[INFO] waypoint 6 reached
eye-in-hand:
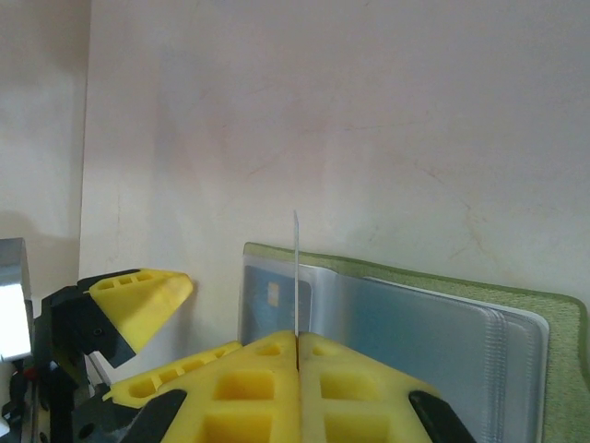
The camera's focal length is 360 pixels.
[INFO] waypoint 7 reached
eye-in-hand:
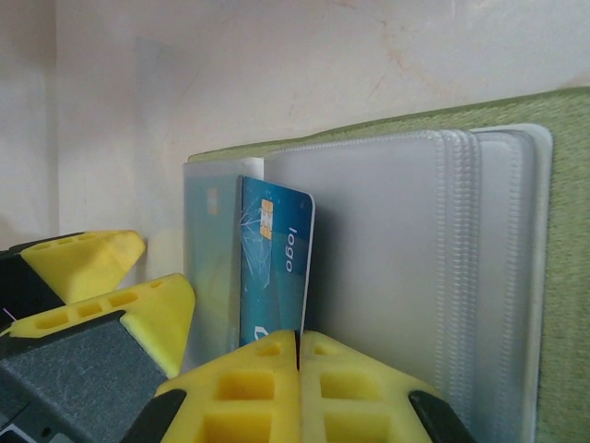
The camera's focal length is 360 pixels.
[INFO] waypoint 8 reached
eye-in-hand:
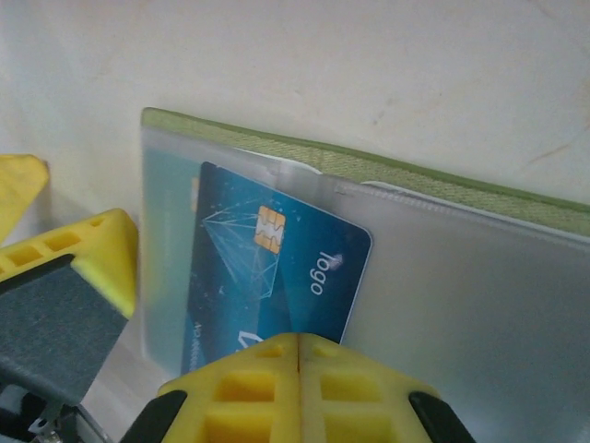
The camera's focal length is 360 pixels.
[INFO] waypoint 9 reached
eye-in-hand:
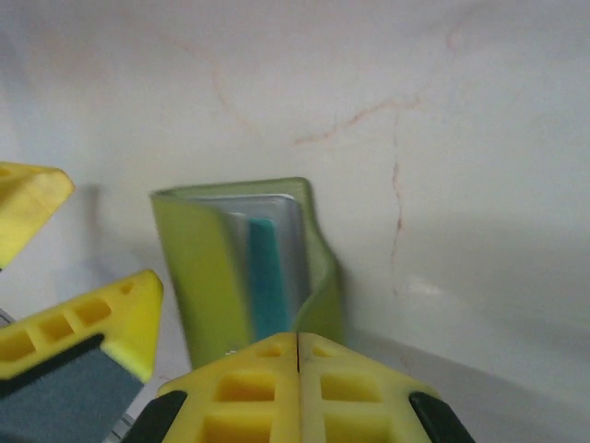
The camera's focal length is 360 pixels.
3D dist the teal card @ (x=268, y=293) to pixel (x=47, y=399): 0.075 meters
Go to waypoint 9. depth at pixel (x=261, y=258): 0.135 meters
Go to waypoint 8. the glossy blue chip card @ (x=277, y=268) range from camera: 0.107 meters
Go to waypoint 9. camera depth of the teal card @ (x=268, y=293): 0.136 meters
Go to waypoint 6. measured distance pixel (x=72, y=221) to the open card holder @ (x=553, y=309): 0.659 meters
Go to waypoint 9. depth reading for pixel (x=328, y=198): 0.122 meters
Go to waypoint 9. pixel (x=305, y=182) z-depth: 0.125 meters
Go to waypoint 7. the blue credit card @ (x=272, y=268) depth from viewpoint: 0.102 meters
